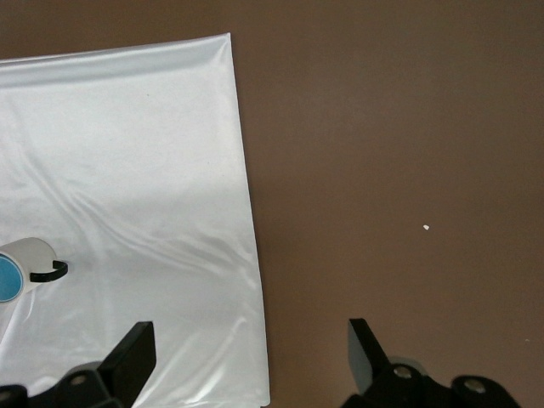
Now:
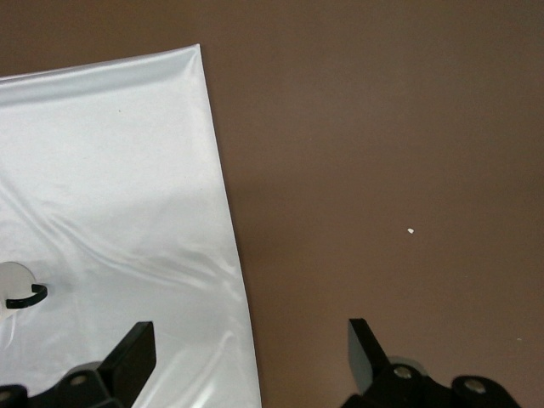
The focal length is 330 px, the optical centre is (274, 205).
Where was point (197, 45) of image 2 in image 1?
[228, 34]
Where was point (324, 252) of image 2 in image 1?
[340, 244]
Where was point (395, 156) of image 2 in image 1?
[415, 153]
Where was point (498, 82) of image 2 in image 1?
[522, 84]
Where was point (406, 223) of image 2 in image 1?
[422, 219]
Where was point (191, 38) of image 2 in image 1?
[222, 27]
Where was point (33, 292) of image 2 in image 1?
[54, 268]
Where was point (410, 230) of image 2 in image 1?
[426, 227]
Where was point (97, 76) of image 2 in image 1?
[128, 59]
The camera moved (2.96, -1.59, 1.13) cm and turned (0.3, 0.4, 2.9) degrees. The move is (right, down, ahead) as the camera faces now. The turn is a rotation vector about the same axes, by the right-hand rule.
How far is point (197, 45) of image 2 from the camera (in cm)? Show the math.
In image 1: (228, 34)
Lens distortion: small
Without the rotation = (228, 34) rotated by (-0.3, -0.4, -2.9) degrees = (217, 39)
Disparity in x = 217 − 197 = 20 px
Pixels from centre = 217 − 274 = -57 px
Depth = (focal length × move right − pixels from centre × move ahead) / disparity = (330 × 2.96 − (-57) × 1.13) / 20 = (976.8 − (-64.41)) / 20 = 1041.21 / 20 = 52.1 cm
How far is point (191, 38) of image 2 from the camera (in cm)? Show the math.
In image 1: (222, 27)
Lens distortion: small
Without the rotation = (222, 27) rotated by (-0.3, -0.4, -2.9) degrees = (211, 32)
Disparity in x = 211 − 191 = 20 px
Pixels from centre = 211 − 274 = -63 px
Depth = (focal length × move right − pixels from centre × move ahead) / disparity = (330 × 2.96 − (-63) × 1.13) / 20 = (976.8 − (-71.19)) / 20 = 1047.99 / 20 = 52.4 cm
